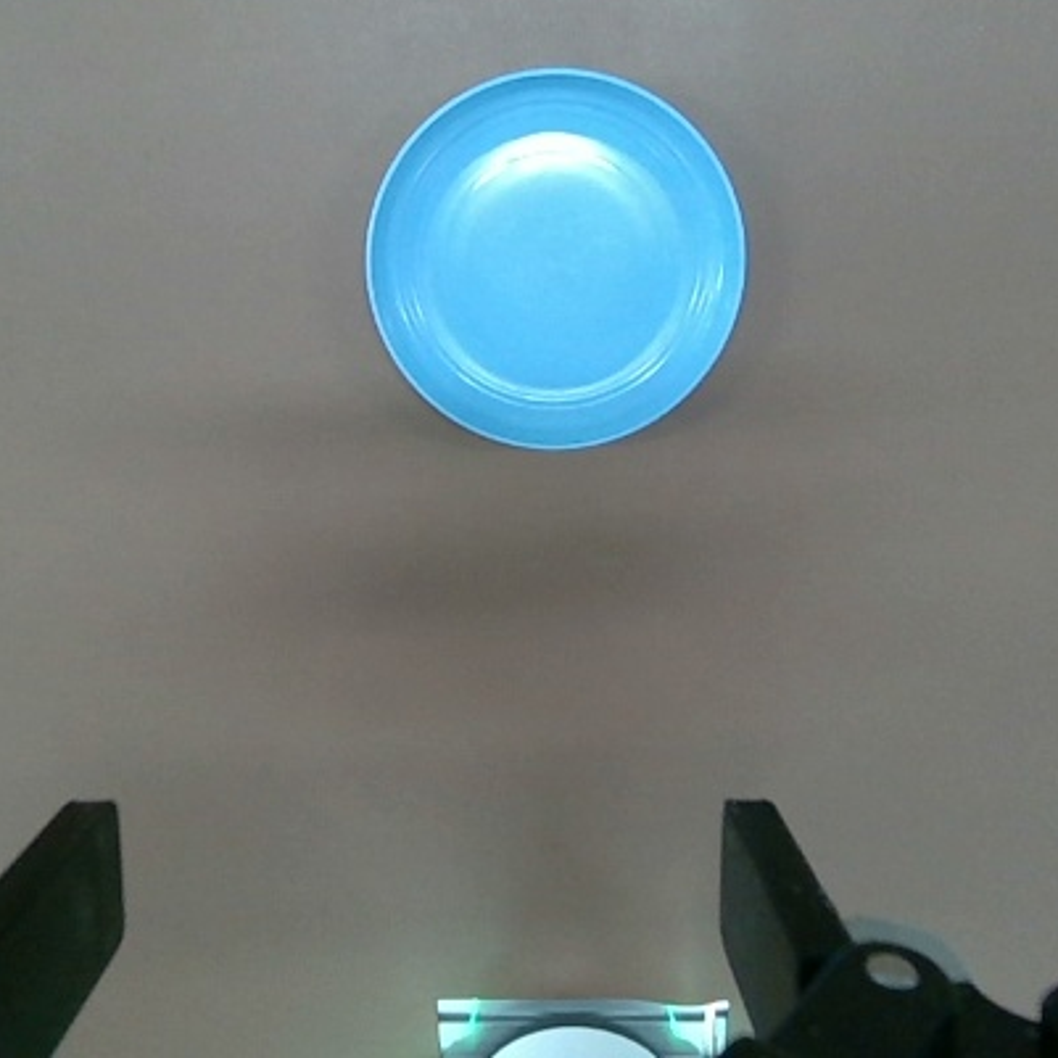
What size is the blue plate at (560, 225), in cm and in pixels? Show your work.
Real size ≈ 19.6 cm
Opposite edges: (555, 69), (555, 447)
Size in pixels = 447 − 69 = 378 px
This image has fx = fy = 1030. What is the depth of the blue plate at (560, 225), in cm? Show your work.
Depth = focal length × real size ÷ size in pixels = 1030 × 19.6 ÷ 378 = 53.4 cm
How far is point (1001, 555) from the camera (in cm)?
58.9
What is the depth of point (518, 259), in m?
0.550
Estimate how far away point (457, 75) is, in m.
0.535
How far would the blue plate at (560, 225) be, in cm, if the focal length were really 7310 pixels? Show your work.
Depth = focal length × real size ÷ size in pixels = 7310 × 19.6 ÷ 378 = 379.0 cm
